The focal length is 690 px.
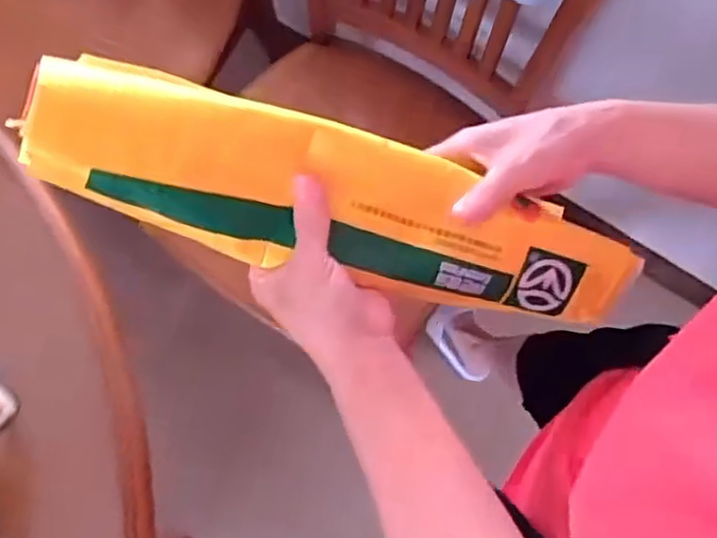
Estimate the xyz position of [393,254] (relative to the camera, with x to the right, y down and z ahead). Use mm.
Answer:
(22, -9, 426)

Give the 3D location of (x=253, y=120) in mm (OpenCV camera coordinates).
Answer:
(-57, -80, 372)

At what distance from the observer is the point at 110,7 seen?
1186 millimetres

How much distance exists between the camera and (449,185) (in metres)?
0.429

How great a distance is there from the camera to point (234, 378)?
134.7cm

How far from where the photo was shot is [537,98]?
2.895ft

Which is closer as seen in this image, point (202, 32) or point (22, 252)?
point (22, 252)

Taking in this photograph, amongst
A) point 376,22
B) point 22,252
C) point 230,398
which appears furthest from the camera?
point 230,398

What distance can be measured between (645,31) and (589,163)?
44.7 cm

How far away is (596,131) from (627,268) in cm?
9.6

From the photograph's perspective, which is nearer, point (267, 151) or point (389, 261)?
point (267, 151)

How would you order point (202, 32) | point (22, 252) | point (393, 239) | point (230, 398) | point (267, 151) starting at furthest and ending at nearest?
1. point (230, 398)
2. point (202, 32)
3. point (22, 252)
4. point (393, 239)
5. point (267, 151)

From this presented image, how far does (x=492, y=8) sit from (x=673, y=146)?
629mm

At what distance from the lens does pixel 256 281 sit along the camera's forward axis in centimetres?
42.2

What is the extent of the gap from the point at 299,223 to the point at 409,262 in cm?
7.6

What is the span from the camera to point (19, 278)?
743 millimetres

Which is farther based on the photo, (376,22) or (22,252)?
(376,22)

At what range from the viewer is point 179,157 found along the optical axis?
0.357 meters

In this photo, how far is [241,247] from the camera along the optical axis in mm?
404

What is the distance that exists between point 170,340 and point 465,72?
2.360 feet

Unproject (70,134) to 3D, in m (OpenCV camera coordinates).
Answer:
(-0.140, -0.065, 0.337)

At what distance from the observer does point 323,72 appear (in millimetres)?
1023

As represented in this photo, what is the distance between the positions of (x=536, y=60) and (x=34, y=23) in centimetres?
85.7
